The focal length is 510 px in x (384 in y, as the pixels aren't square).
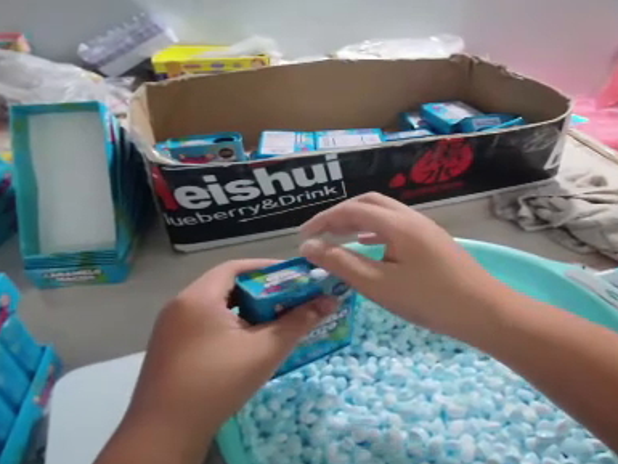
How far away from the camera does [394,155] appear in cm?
52.2

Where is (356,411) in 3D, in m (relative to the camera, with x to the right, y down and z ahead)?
(0.037, 0.166, 0.373)

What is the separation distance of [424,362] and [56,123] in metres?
0.52

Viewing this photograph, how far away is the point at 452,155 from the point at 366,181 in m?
0.10

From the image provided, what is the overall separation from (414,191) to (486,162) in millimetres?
96

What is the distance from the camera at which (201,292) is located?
309 millimetres

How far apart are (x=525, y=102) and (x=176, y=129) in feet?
1.61

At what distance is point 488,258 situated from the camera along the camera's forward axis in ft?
1.34

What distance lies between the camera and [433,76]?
0.81m

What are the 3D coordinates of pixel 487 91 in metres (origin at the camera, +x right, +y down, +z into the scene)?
(0.274, -0.283, 0.726)

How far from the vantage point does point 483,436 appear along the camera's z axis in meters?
0.32

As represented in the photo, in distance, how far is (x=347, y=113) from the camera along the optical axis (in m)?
0.80

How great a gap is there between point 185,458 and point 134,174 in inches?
17.04

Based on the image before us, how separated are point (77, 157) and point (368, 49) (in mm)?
793

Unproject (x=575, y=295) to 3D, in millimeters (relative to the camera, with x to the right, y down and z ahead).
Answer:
(207, 65, 377)

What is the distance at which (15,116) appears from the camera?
0.58 metres

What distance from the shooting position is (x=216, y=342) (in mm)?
292

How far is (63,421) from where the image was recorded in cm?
42.0
